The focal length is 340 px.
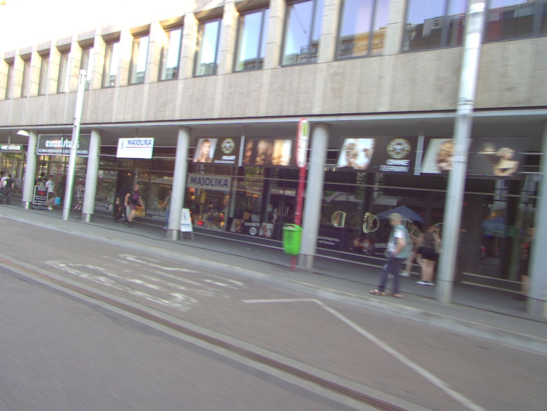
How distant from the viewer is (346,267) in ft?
34.0

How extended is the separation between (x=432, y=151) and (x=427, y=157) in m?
0.20

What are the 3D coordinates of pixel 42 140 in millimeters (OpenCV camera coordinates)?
(-11223, -3006, 16297)

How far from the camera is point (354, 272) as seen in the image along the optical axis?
9.47 metres

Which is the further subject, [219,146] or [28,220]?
[28,220]

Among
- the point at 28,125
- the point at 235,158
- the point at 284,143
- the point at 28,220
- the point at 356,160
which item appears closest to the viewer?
the point at 356,160

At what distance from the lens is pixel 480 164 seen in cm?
746

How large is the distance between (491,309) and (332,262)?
5.01 m

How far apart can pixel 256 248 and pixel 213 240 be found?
1883 millimetres

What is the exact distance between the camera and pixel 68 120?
14.7 m

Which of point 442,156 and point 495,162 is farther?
point 442,156

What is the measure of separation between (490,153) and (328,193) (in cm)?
1154

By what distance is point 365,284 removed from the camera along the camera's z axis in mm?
8027

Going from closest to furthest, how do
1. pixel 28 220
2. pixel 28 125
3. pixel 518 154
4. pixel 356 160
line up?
pixel 518 154
pixel 356 160
pixel 28 220
pixel 28 125

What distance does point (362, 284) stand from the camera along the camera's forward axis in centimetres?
783

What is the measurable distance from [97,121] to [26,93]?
7603 mm

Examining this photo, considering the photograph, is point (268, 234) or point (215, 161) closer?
point (215, 161)

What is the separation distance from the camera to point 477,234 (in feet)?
33.1

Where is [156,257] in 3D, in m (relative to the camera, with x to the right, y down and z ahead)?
(-3.04, 1.29, 8.66)

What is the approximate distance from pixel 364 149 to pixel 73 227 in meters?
9.83

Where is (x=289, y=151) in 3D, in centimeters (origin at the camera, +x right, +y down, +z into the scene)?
(46, -147, 973)

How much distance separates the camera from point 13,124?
17.0 metres

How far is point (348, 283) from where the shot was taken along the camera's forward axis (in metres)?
7.58
